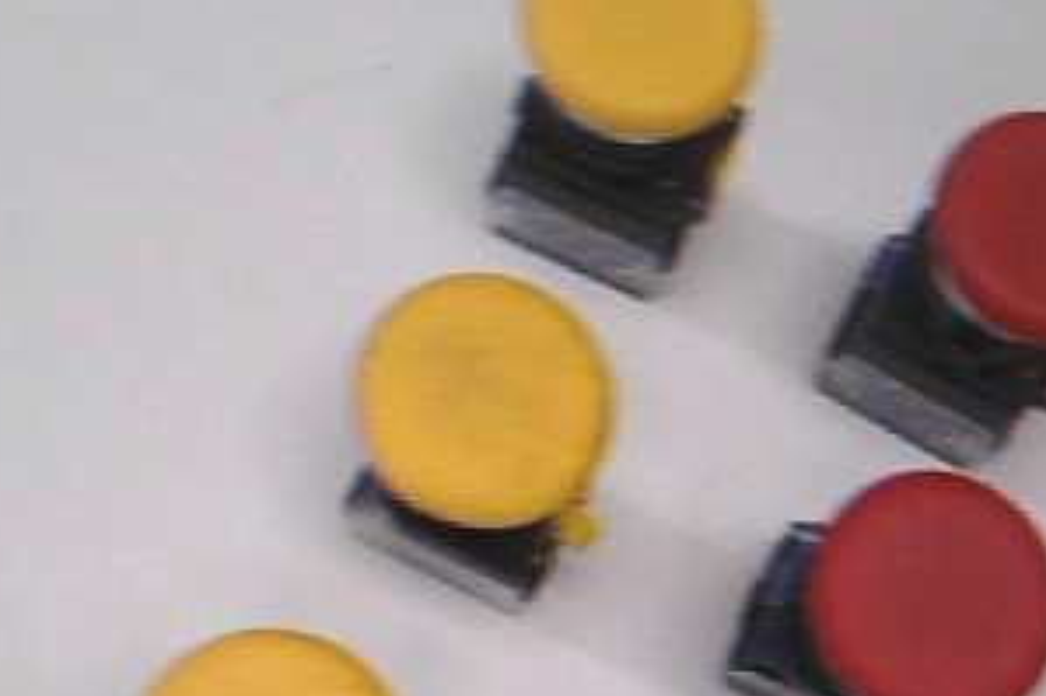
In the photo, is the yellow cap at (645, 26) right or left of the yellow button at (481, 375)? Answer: Right.
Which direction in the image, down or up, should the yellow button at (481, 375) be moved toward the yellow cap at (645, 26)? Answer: Up.
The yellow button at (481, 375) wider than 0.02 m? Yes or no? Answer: Yes.
